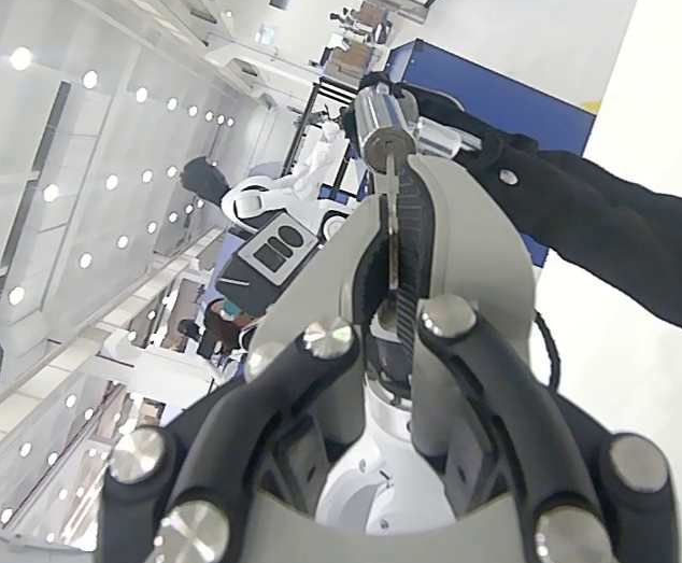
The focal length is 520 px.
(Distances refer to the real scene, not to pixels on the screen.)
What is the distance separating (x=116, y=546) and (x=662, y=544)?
0.07 m

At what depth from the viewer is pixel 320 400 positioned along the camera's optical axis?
0.08 metres

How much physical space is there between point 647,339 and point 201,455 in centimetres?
49.1

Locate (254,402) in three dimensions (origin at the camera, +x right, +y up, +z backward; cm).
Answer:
(-1.2, -1.7, -8.0)

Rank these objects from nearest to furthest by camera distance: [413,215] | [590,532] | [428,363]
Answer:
[590,532], [428,363], [413,215]

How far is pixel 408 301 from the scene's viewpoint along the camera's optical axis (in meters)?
0.12

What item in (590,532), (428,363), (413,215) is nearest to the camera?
(590,532)

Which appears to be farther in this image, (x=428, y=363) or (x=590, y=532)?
(x=428, y=363)

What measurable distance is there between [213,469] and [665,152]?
59.5cm

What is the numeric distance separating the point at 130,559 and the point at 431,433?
5.1 cm

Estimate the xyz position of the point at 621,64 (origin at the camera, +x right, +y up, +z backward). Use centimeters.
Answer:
(38.0, 29.0, -64.0)

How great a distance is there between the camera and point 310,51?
5467 millimetres

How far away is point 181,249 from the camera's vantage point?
6.39 meters

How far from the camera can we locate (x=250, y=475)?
0.240ft

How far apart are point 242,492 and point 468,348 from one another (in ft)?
0.13

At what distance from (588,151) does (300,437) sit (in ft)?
2.30

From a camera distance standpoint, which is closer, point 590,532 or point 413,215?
point 590,532

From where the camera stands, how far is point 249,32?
18.072 feet

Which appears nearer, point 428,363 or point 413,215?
point 428,363

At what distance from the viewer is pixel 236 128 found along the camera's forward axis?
605.5 cm

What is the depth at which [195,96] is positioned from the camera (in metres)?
6.00

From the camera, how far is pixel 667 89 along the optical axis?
1.765 feet

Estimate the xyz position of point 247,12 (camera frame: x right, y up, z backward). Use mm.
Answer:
(-1026, 2986, -5397)
